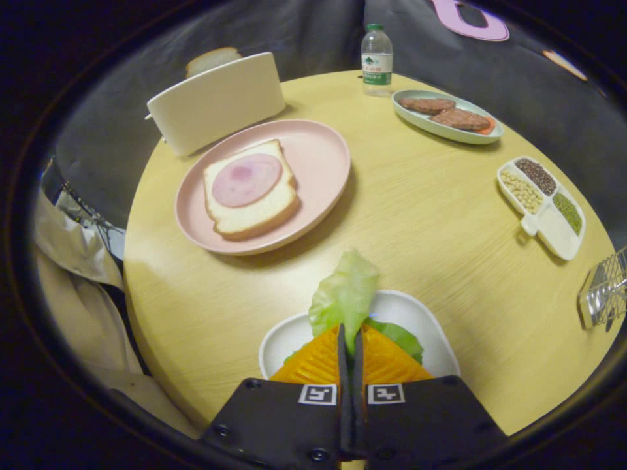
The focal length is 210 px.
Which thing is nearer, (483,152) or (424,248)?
(424,248)

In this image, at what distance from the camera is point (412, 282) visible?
157 millimetres

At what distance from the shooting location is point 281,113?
0.34 meters

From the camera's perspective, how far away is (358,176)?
22.6 centimetres

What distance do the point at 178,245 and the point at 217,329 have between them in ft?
0.41

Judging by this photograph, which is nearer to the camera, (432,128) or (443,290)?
(443,290)

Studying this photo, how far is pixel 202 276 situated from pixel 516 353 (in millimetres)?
318

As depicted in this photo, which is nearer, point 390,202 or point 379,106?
point 390,202

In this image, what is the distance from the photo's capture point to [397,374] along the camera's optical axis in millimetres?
72

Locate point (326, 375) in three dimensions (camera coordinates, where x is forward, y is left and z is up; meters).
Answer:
(0.079, -0.002, -0.074)

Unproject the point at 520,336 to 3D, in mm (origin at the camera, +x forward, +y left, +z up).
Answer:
(100, -181, -107)

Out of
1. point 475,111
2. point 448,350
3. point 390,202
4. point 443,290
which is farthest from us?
point 475,111

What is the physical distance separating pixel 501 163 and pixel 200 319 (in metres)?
0.43

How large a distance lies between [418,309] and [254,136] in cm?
30.5

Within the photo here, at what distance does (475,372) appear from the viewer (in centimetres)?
10.1

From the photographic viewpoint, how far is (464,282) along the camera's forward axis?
0.14 meters

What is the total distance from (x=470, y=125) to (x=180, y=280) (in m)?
0.46

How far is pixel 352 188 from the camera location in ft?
0.72

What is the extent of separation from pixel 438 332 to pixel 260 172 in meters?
0.24

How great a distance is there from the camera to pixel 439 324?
128 mm

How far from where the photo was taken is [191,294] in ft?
0.61

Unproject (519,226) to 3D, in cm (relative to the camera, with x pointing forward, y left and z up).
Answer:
(15.2, -22.2, 1.4)

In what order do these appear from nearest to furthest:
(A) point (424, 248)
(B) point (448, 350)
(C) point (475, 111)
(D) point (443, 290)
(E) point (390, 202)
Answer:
(B) point (448, 350), (D) point (443, 290), (A) point (424, 248), (E) point (390, 202), (C) point (475, 111)
